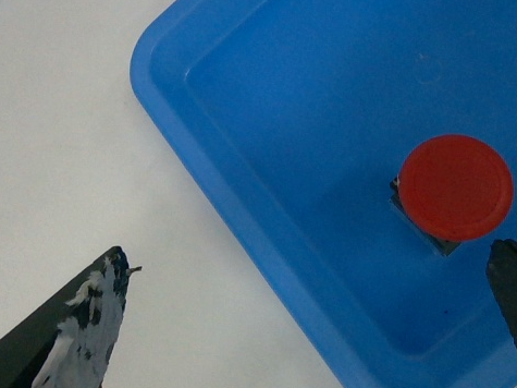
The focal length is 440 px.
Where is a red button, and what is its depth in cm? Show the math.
Position in the image: (456, 186)
Opposite edges: (415, 148), (495, 228)
Size in pixels = sqrt((495 - 415)^2 + (228 - 148)^2) = 113 px
Real size ≈ 3.8 cm
Distance from the camera = focal length * real size / size in pixels = 440 * 3.8 / 113 = 14.8 cm
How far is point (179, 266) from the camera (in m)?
0.256
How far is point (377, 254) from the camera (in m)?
0.223
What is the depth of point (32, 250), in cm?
28.9
